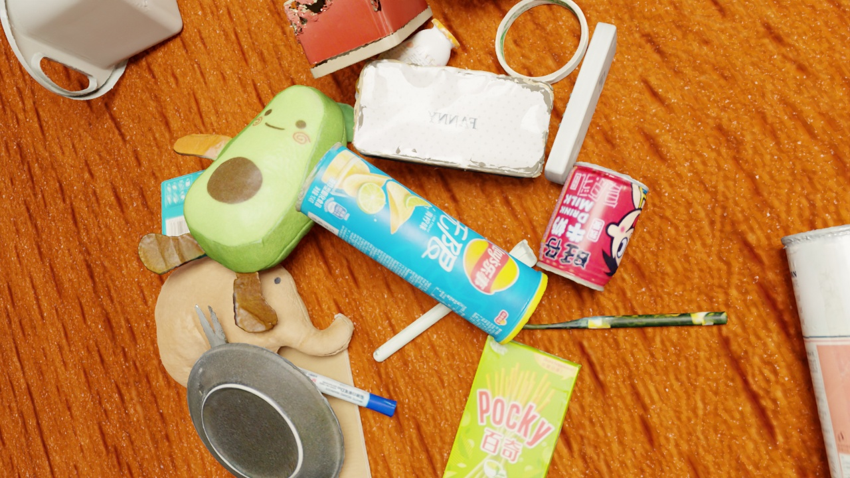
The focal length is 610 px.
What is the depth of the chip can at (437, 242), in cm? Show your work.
Edges: (310, 173), (530, 314)
Physical size across the line of sight ~ 22.2 cm
Size in the image = sqrt((530 - 310)**2 + (314 - 173)**2) = 261 px
Distance = focal length * physical size / size in the image = 610 * 22.2 / 261 = 51.9 cm
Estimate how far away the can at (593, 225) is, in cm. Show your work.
Edges: (613, 170), (569, 279)
Physical size across the line of sight ~ 9.8 cm
Size in the image = sqrt((613 - 569)**2 + (279 - 170)**2) = 118 px
Distance = focal length * physical size / size in the image = 610 * 9.8 / 118 = 50.7 cm
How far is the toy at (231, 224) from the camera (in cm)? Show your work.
Edges: (326, 94), (237, 324)
Physical size across the line of sight ~ 23.7 cm
Size in the image = sqrt((326 - 237)**2 + (324 - 94)**2) = 247 px
Distance = focal length * physical size / size in the image = 610 * 23.7 / 247 = 58.5 cm
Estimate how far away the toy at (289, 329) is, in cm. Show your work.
Edges: (160, 360), (352, 321)
Physical size across the line of sight ~ 20.2 cm
Size in the image = sqrt((352 - 160)**2 + (360 - 321)**2) = 196 px
Distance = focal length * physical size / size in the image = 610 * 20.2 / 196 = 62.9 cm
